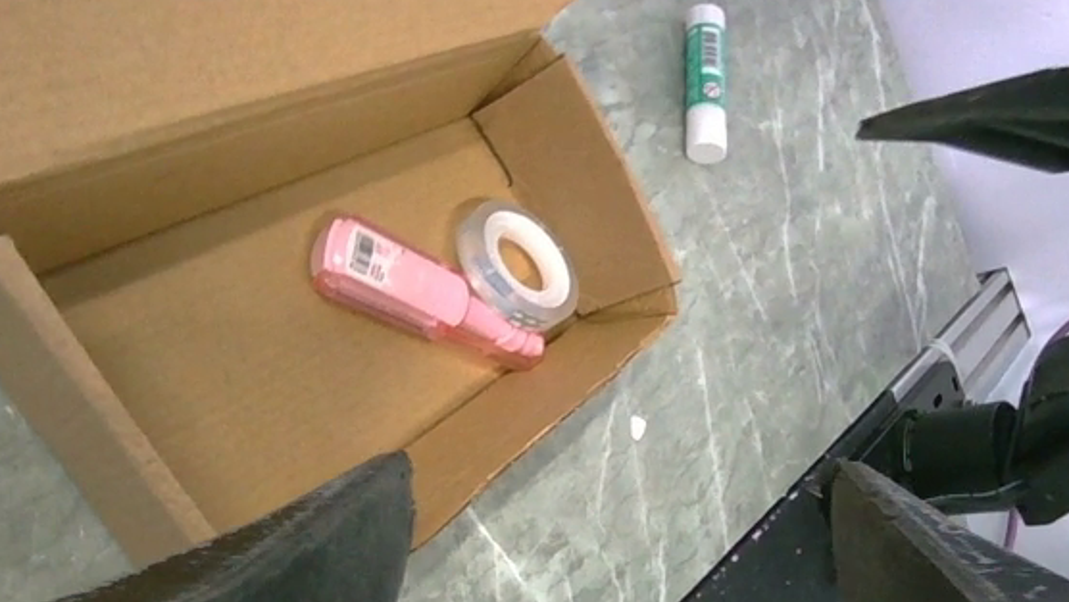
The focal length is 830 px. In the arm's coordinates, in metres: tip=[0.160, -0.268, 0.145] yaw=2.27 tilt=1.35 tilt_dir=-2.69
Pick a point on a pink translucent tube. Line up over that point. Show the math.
Pink translucent tube: pixel (375, 275)
Going straight down, the gripper lands at: (287, 543)
Gap right in the picture ~ 0.004 m
Gap up in the picture ~ 0.079 m
Picture right, in the arm's axes = (cos(yaw), sin(yaw)) = (cos(2.27), sin(2.27)) = (-0.644, 0.765)
Picture up, in the arm's axes = (-sin(yaw), cos(yaw)) = (-0.765, -0.644)
Move = gap right * picture right + gap up * picture up = 0.004 * (-0.644, 0.765) + 0.079 * (-0.765, -0.644) = (-0.063, -0.048) m
Target = tip + move = (0.160, -0.268) + (-0.063, -0.048) = (0.097, -0.316) m
Length of the move = sqrt((-0.063)**2 + (-0.048)**2) = 0.079 m
Lined up before moving (within 0.02 m)? 0.079 >= 0.02, so no
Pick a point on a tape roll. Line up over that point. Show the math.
Tape roll: pixel (539, 308)
Going straight down, the gripper lands at: (287, 543)
Gap right in the picture ~ 0.063 m
Gap up in the picture ~ 0.087 m
Picture right, in the arm's axes = (cos(yaw), sin(yaw)) = (cos(2.27), sin(2.27)) = (-0.644, 0.765)
Picture up, in the arm's axes = (-sin(yaw), cos(yaw)) = (-0.765, -0.644)
Move = gap right * picture right + gap up * picture up = 0.063 * (-0.644, 0.765) + 0.087 * (-0.765, -0.644) = (-0.107, -0.008) m
Target = tip + move = (0.160, -0.268) + (-0.107, -0.008) = (0.053, -0.276) m
Length of the move = sqrt((-0.107)**2 + (-0.008)**2) = 0.107 m
Lined up before moving (within 0.02 m)? 0.107 >= 0.02, so no
